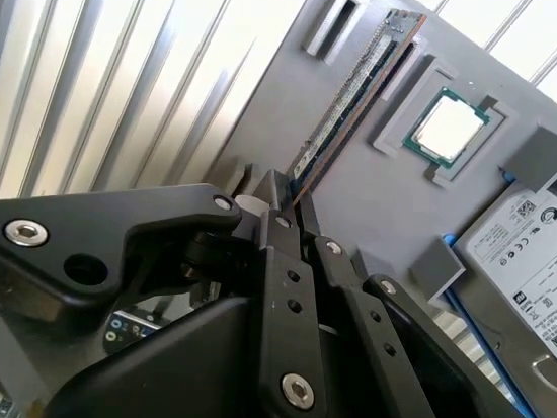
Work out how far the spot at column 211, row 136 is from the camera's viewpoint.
Around 24.8 cm.
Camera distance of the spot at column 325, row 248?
Around 12.7 cm.
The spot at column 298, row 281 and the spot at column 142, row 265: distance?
Around 3.7 cm.
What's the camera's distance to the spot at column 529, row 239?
Around 23.3 cm.
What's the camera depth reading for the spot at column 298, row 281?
Around 9.3 cm.
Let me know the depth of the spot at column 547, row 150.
Around 23.6 cm.
